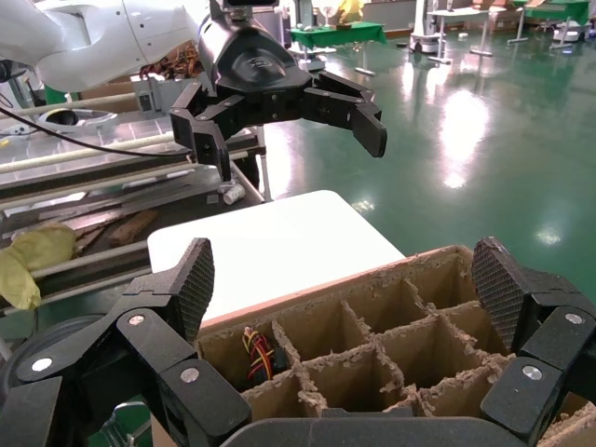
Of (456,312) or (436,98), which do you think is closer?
(456,312)

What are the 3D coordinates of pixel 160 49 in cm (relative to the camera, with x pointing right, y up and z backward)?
(-18.9, 23.9, -56.7)

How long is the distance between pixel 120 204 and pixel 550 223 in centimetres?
240.8

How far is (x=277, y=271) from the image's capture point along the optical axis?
100.0cm

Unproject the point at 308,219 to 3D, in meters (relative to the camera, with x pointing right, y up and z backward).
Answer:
(0.032, 0.012, -1.193)

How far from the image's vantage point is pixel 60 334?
1.106m

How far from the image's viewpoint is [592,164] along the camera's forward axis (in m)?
2.955

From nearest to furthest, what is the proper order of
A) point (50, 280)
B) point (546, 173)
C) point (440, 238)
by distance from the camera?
1. point (50, 280)
2. point (440, 238)
3. point (546, 173)

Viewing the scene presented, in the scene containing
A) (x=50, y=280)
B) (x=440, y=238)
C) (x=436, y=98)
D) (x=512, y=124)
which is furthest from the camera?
(x=436, y=98)

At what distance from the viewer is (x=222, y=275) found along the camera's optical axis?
100.4cm

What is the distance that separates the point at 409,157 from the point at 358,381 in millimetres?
2969

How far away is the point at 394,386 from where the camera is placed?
0.443 meters

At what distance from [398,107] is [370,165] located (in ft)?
4.684

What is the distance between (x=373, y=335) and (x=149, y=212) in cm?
163.0

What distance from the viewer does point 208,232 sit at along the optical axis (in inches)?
45.94

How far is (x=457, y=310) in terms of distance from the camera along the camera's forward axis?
1.604ft

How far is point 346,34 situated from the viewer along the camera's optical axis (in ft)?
18.551

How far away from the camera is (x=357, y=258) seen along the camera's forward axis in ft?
3.348

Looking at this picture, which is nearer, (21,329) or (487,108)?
(21,329)

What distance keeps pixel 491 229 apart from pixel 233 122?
2383 mm

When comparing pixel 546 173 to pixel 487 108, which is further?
pixel 487 108

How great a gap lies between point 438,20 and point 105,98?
221.47 inches

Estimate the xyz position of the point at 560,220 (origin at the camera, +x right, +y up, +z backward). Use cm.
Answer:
(159.5, 2.0, -239.2)
